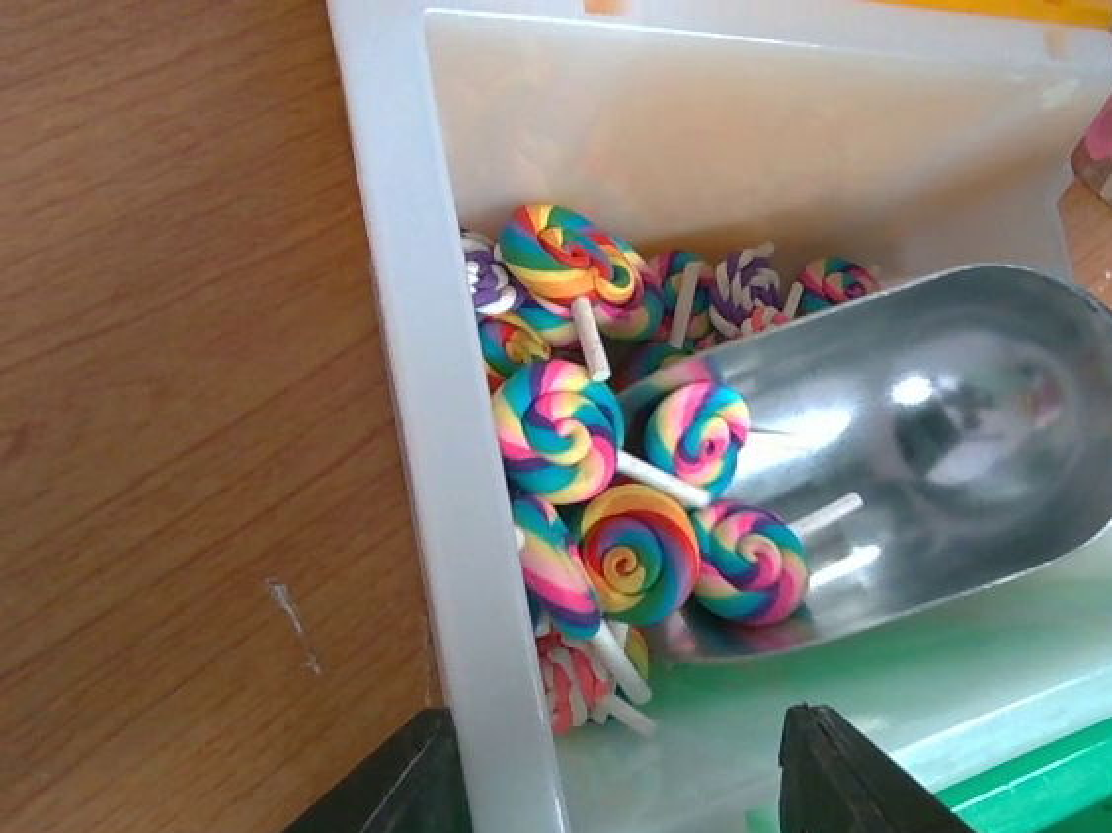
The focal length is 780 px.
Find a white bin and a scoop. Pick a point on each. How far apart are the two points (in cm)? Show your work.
White bin: pixel (897, 139), depth ~ 15.1 cm
Scoop: pixel (976, 399), depth ~ 15.3 cm
Difference in the image plane ~ 5.4 cm
Depth difference = 15.3 - 15.1 = 0.2 cm
Distance = sqrt(difference in the image plane**2 + depth difference**2) = sqrt(5.4**2 + 0.2**2) = 5.4 cm
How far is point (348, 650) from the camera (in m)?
0.153
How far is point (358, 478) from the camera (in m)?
0.158
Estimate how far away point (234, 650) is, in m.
0.146
